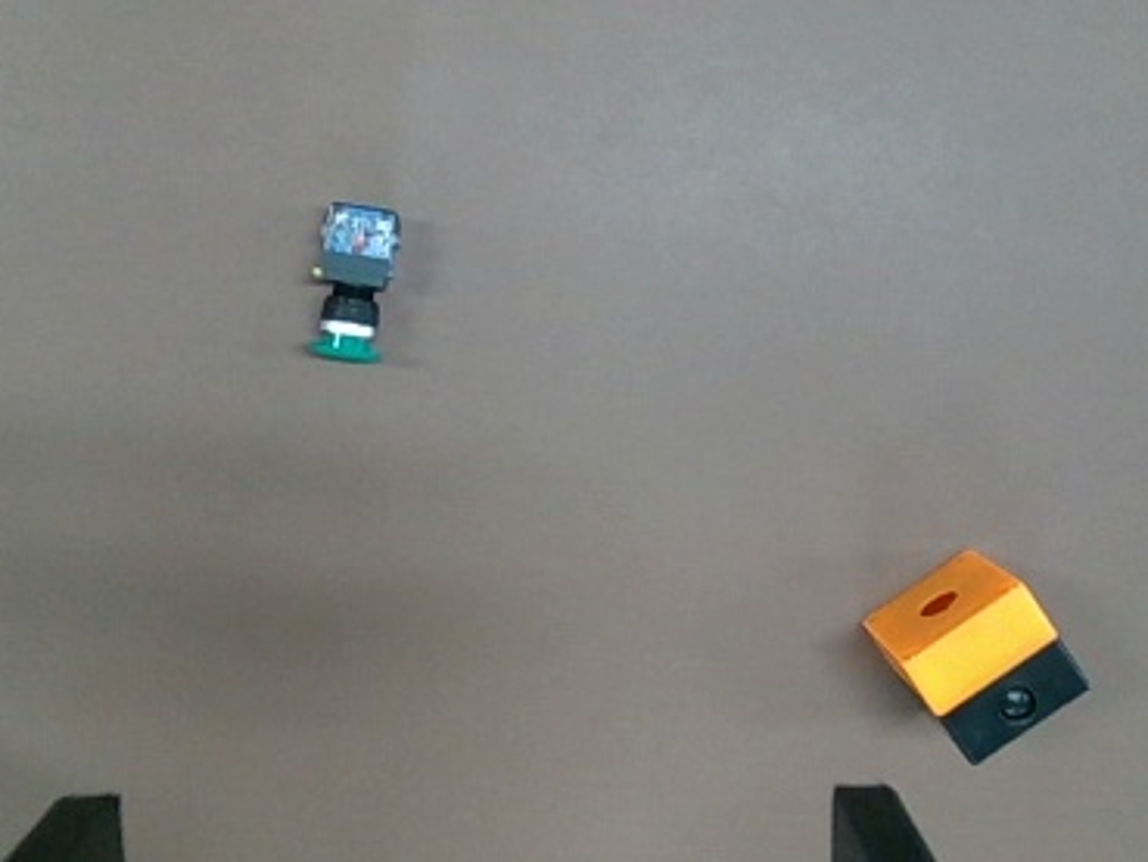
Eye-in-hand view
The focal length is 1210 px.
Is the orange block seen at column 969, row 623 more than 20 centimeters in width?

No.

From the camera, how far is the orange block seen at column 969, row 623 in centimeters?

58.3

